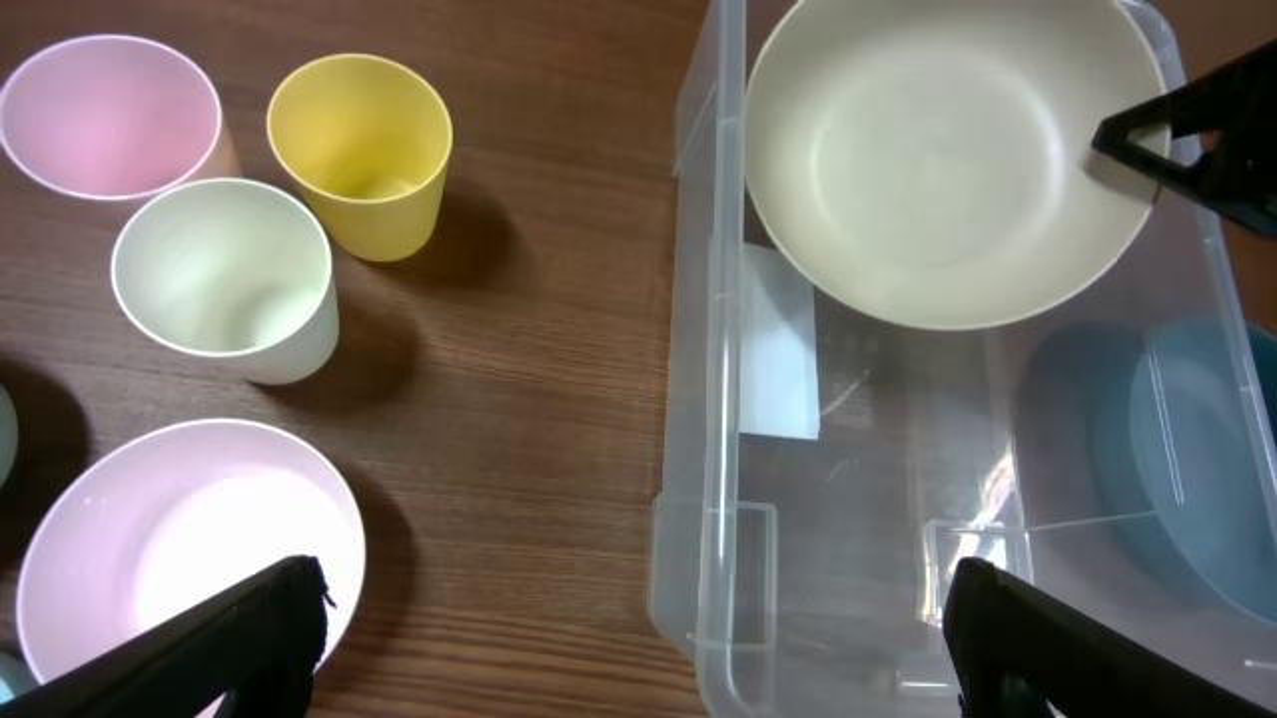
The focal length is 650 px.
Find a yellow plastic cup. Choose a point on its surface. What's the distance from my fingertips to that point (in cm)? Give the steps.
Where the fingertips would meet: pixel (633, 590), depth ≈ 9.5 cm
Yellow plastic cup: pixel (356, 116), depth ≈ 31.9 cm
Forward = object depth - fingertip depth = 31.9 - 9.5 = 22.4 cm
Right of the fingertips ≈ -14.0 cm
Down from the fingertips ≈ -15.5 cm
Total distance = √(forward² + right² + down²) = √(22.4² + (-14.0)² + (-15.5)²) = 30.6 cm
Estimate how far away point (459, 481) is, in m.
0.33
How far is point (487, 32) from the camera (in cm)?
41.4
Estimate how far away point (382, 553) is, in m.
0.31
